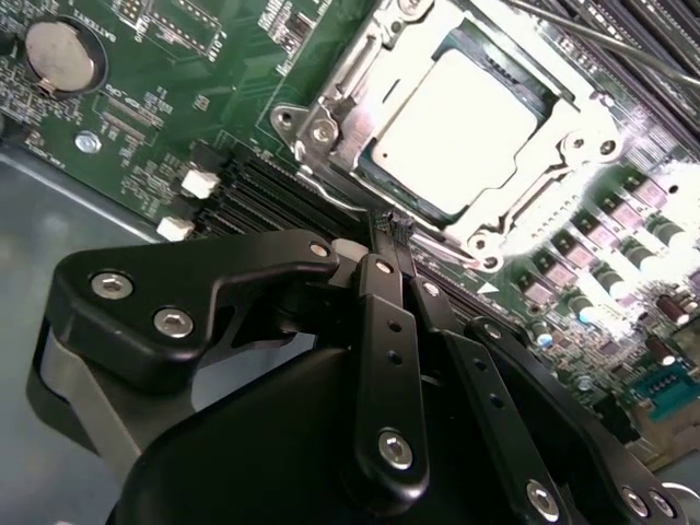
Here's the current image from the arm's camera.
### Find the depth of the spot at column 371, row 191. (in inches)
6.0 inches

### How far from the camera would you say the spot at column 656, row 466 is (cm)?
18.7 centimetres

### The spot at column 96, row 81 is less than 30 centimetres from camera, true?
yes

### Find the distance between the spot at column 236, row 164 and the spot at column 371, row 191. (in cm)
4.7 centimetres

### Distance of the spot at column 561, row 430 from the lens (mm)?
94 millimetres

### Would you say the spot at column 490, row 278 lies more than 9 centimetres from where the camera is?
yes

